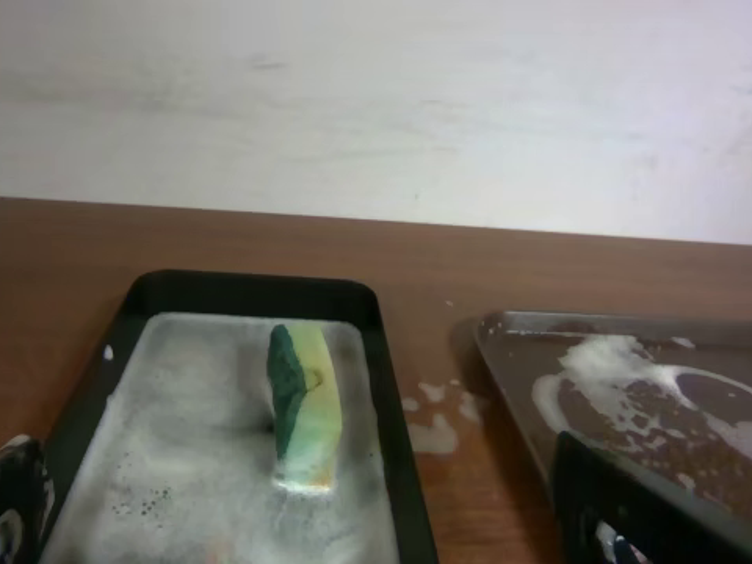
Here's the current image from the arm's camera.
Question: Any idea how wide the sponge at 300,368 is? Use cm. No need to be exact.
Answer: Something like 4 centimetres.

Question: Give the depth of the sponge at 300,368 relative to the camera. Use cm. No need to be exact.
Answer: That's 31 centimetres.

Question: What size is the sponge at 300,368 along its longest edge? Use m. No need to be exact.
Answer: Somewhere around 0.10 metres.

